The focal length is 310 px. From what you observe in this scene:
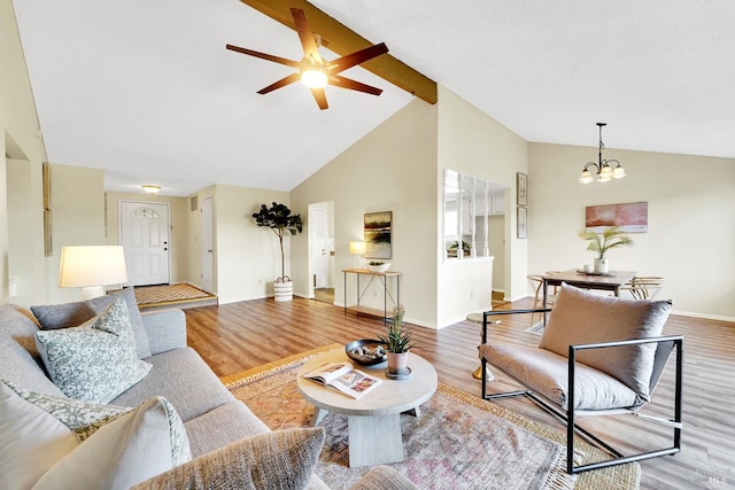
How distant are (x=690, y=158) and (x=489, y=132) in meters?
2.85

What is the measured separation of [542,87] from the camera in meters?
3.30

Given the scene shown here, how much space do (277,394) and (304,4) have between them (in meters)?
3.23

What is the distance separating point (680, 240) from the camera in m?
4.67

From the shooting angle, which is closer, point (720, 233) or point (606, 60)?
point (606, 60)

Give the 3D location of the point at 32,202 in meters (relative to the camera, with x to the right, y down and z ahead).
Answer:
(-3.05, -0.39, 2.83)

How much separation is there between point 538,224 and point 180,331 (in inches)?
244

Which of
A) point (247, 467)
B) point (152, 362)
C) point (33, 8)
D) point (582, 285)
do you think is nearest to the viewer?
point (247, 467)

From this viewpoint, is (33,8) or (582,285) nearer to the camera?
(33,8)

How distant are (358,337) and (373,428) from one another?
2.12 m

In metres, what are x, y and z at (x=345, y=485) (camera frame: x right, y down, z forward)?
(-0.11, 1.18, 1.52)

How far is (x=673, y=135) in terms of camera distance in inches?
149

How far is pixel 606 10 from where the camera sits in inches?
77.9

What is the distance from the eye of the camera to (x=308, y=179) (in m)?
6.20

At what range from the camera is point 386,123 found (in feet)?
15.4

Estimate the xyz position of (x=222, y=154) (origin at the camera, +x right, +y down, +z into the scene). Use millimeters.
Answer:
(-2262, -1413, 4828)

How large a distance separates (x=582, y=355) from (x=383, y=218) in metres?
3.18

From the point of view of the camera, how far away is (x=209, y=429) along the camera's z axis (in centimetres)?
124

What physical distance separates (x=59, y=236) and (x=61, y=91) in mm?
2452

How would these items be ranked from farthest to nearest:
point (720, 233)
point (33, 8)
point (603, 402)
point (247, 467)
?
point (720, 233) > point (33, 8) > point (603, 402) > point (247, 467)

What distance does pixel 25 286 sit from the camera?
2.64 metres

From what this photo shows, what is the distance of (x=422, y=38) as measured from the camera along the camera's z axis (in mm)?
2877

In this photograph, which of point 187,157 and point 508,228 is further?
point 508,228
